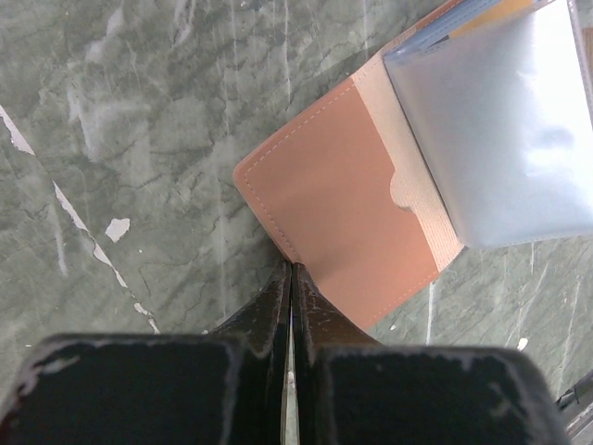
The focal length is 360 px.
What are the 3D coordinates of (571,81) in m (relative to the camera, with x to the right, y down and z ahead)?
(0.088, -0.046, 0.114)

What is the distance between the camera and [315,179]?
0.474ft

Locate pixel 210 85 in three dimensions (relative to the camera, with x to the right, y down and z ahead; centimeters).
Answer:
(-2.9, -4.8, 12.6)

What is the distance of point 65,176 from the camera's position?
0.12 m

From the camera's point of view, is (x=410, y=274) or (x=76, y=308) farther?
(x=410, y=274)

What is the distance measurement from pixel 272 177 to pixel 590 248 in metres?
0.23

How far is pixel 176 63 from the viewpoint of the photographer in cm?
12.0

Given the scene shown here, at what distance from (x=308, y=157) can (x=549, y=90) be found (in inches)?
3.30

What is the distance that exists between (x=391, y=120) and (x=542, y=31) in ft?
0.18

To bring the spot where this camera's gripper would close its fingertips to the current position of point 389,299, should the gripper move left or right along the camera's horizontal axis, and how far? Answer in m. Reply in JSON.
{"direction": "right", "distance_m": 0.043}

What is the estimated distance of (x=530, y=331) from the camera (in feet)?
0.76

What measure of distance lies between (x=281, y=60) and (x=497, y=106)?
79 mm

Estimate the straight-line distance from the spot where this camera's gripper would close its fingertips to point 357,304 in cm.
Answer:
3.6

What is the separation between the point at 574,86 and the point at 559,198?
0.04 metres

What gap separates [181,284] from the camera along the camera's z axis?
0.14 metres

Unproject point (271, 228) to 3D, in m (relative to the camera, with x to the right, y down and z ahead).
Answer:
(-0.010, 0.001, 0.144)

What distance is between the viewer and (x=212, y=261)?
14.1 cm

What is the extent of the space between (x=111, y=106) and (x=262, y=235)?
69 millimetres

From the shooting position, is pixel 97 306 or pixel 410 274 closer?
pixel 97 306

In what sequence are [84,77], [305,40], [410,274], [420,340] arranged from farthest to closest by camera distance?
1. [420,340]
2. [410,274]
3. [305,40]
4. [84,77]

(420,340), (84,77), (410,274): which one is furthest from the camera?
(420,340)

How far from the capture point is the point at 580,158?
12.3 centimetres

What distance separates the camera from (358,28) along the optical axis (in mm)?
141

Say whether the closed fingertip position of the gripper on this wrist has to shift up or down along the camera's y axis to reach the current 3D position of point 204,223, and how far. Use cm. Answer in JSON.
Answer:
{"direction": "up", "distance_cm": 1.9}

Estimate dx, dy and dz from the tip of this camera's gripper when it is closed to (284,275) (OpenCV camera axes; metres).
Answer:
(-0.005, 0.000, -0.018)

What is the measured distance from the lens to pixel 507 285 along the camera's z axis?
21.1cm
